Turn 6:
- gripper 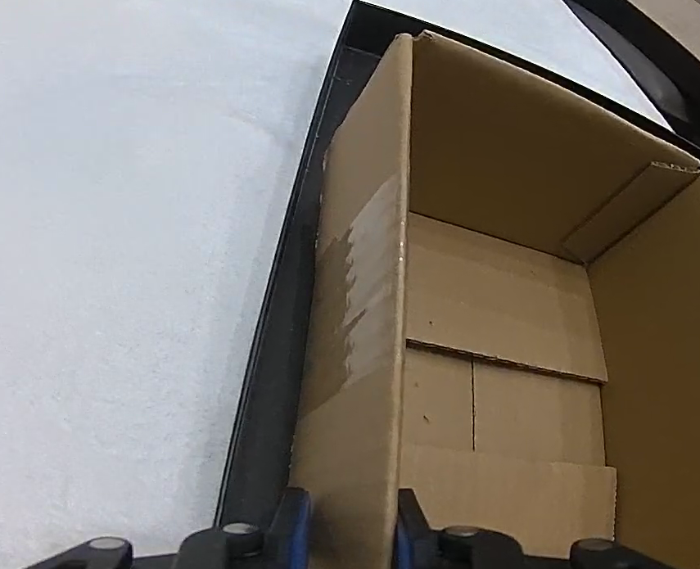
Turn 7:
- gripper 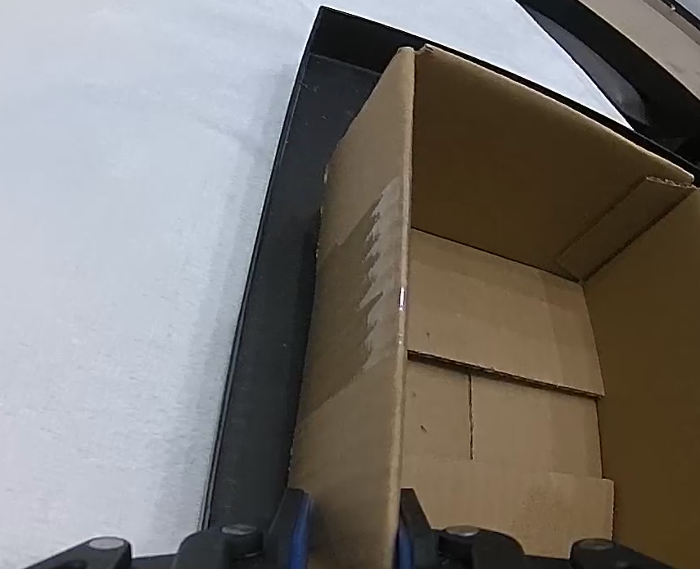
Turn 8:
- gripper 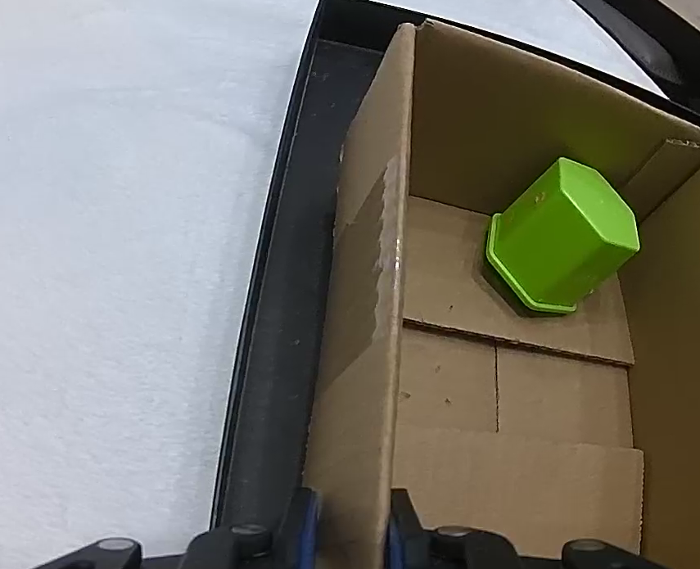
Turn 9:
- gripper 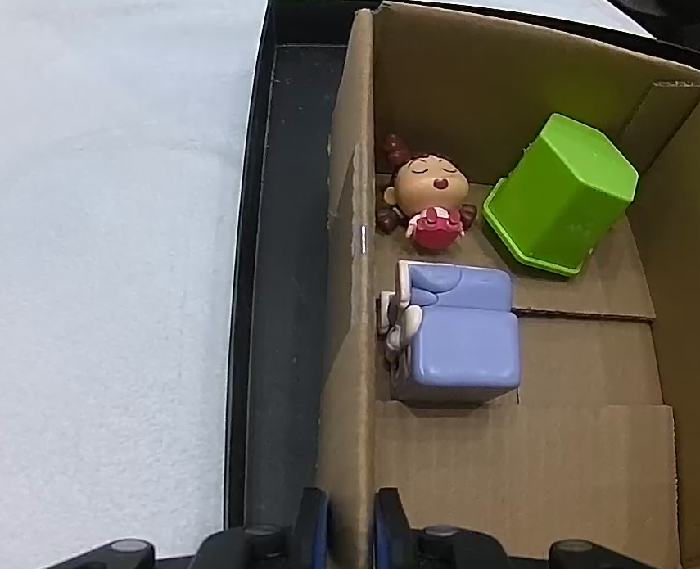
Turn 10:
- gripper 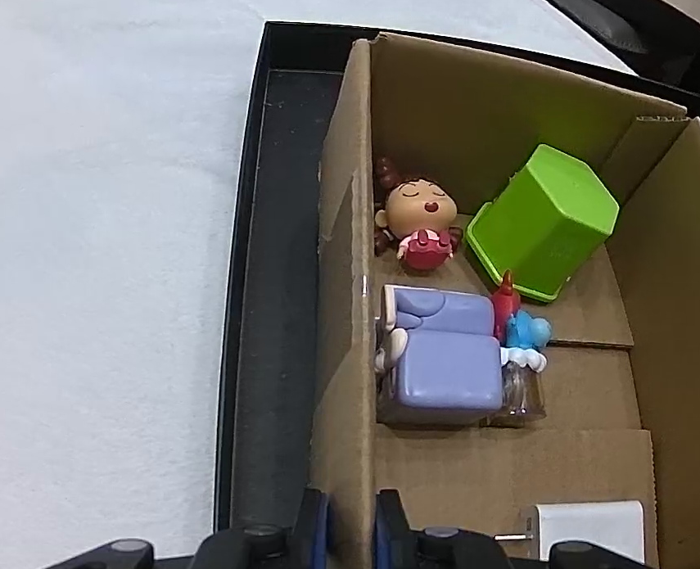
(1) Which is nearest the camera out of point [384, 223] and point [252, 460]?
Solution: That's point [252, 460].
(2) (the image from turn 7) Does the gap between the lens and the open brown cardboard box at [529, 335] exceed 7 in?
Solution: yep
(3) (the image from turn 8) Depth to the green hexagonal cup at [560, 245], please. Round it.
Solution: The depth is 9 in.
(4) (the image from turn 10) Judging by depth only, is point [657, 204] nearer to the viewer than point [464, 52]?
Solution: nope
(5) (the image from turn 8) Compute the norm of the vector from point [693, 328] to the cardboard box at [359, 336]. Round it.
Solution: About 6 in.
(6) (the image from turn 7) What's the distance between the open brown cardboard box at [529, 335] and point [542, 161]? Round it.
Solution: Looks like 3 in.
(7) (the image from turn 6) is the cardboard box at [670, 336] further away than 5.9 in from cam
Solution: yep
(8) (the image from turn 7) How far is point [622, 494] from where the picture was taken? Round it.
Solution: 9 in, roughly.
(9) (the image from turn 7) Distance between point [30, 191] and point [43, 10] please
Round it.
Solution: 6 in
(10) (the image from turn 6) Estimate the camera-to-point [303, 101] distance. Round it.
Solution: I'd estimate 12 in.
